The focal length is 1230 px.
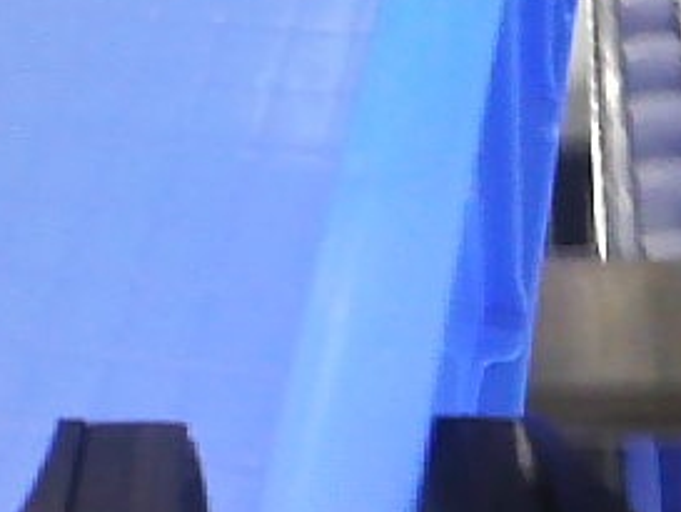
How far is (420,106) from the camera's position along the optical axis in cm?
11.8

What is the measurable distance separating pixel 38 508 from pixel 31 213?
240 mm

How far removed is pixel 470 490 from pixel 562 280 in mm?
308

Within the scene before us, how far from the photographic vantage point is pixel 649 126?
0.470 meters

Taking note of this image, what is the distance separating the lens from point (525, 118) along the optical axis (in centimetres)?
23.2

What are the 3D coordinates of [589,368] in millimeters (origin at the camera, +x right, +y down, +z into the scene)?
(79, 35, 400)

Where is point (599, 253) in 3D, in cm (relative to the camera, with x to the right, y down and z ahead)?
(9.2, -0.1, 44.3)

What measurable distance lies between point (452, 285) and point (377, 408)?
0.53 inches

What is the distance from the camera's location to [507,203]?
229 millimetres

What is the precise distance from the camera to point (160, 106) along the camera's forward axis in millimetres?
338

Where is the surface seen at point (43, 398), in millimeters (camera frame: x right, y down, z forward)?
(-72, 34, 299)

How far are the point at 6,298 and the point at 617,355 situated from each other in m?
0.194

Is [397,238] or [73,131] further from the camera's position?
[73,131]

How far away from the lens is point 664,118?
47.0 cm

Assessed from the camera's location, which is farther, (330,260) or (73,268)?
(73,268)

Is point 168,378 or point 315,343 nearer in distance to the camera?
point 315,343

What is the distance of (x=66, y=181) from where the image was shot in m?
0.331

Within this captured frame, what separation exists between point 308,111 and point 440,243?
0.727 feet

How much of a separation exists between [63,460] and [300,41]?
248 mm

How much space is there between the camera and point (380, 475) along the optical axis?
113 mm

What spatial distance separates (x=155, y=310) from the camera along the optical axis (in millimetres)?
306
